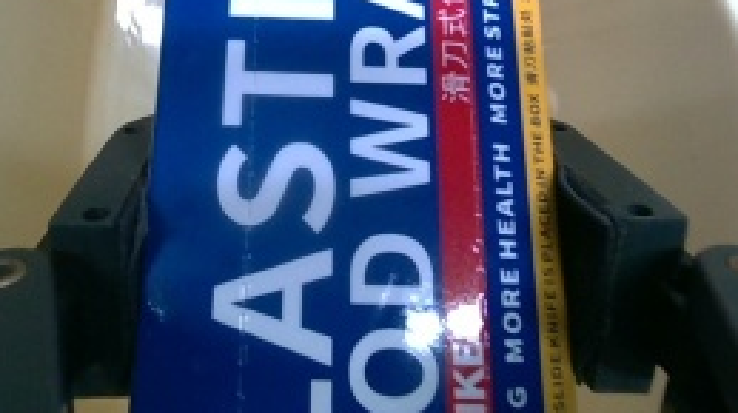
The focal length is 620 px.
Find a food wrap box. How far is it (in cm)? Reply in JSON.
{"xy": [351, 306], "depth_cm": 7.8}
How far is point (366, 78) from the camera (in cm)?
8.6
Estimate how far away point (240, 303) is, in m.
0.078
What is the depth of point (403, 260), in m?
0.080
